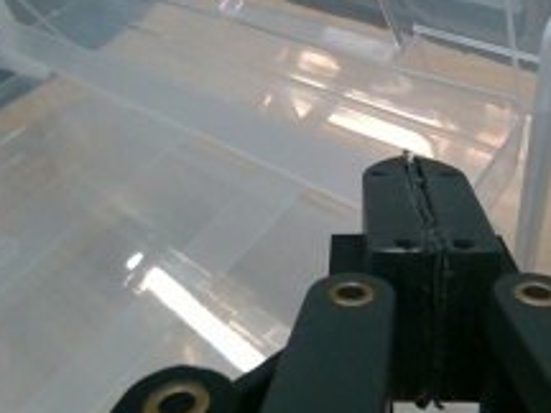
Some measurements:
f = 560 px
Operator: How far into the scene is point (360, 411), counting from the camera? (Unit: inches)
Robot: Roughly 2.1 inches.
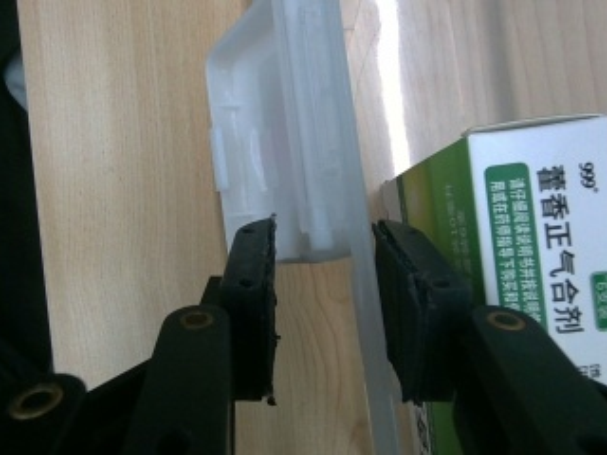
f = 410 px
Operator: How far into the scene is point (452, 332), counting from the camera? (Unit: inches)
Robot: Roughly 2.9 inches.
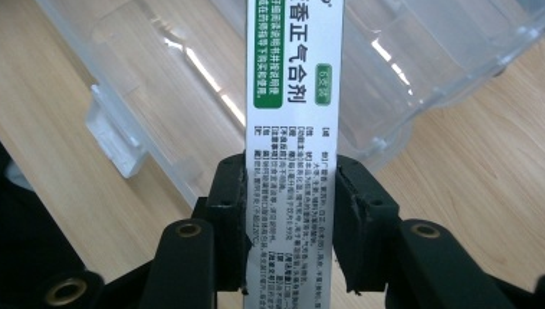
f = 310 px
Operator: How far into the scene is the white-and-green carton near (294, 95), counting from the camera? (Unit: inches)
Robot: Roughly 3.6 inches.
